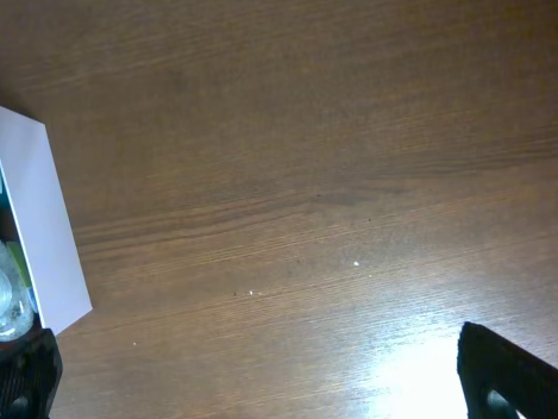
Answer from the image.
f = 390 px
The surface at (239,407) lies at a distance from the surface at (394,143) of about 30.8 cm.
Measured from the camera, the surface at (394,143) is 39.8 cm away.
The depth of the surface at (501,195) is 41.0 cm.
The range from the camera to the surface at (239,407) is 38.6 cm.
